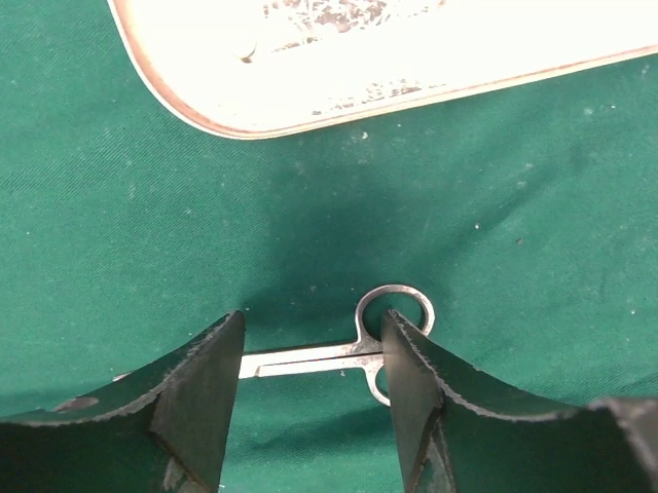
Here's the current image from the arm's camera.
distance from camera to the surface at <176, 309>?
6.1 in
Length of the straight line joining the surface at <138, 70> and the surface at <139, 336>?
4.0 in
How far off is the surface at <218, 21> from whoever took this picture?
4.5 in
From the viewpoint of this shot, is the surface at <138, 70> under 9 in away?
yes
How far does the camera sit from the surface at <341, 425>?
6.6 in
Checking: how far is the surface at <245, 268> from my camera right now?
5.7 in
how far away is the surface at <139, 336> from the camera in this shot
6.3 in
Depth to the surface at <414, 21>, please.
4.4 in
